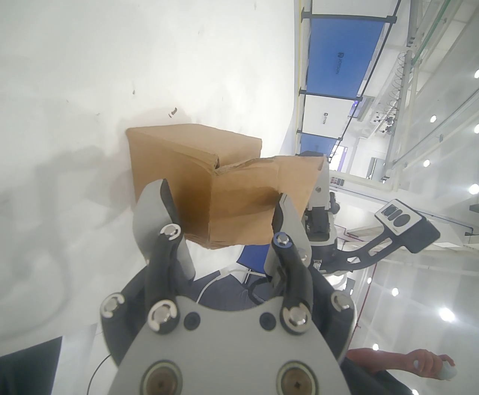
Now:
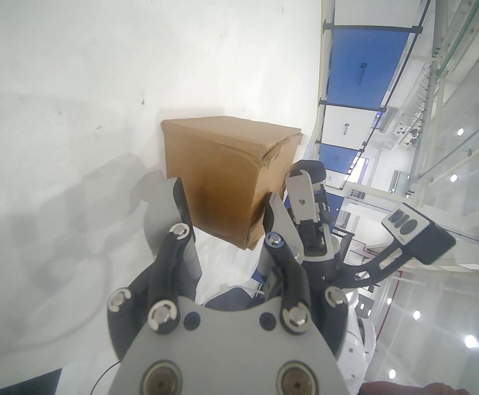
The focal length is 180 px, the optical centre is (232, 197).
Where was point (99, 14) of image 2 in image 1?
[94, 17]
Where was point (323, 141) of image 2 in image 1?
[304, 130]
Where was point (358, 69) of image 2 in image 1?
[336, 58]
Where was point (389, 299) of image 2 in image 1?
[369, 278]
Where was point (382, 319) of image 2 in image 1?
[363, 297]
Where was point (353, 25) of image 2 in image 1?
[331, 14]
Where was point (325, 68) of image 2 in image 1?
[304, 58]
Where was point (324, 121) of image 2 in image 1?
[304, 110]
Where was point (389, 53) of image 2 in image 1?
[365, 42]
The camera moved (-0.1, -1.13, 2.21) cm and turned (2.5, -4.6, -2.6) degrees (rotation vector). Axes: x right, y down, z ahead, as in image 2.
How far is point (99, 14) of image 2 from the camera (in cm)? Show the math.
In image 1: (94, 17)
Lens distortion: too large to triangulate
Depth by eye ≈ 7.6 cm
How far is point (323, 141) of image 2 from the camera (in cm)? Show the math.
In image 1: (304, 130)
Lens distortion: small
With the camera's turn undone = (304, 130) rotated by (-2.5, 4.6, 2.6) degrees = (323, 140)
Parallax in y = 140 - 141 = -1 px, too small to triangulate
Depth by eye ≈ 460.9 cm
